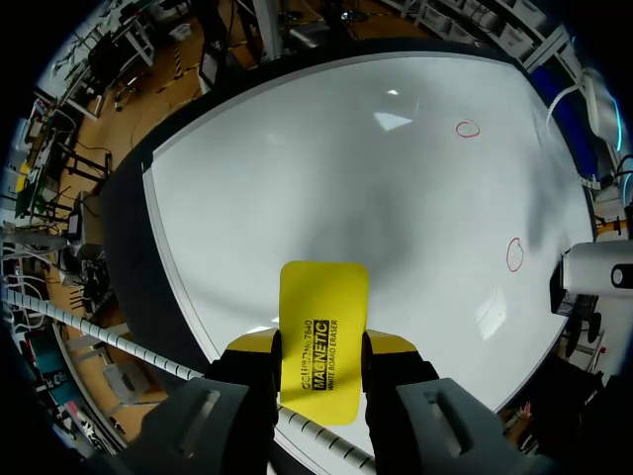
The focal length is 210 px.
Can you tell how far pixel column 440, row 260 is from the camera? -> 17.6 centimeters
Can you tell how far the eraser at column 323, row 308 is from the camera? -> 9.8 centimeters
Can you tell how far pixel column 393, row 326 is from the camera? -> 17.2 centimeters
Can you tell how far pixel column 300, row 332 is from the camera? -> 9.6 centimeters
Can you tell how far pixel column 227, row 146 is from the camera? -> 18.3 centimeters
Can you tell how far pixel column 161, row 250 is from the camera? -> 17.6 centimeters
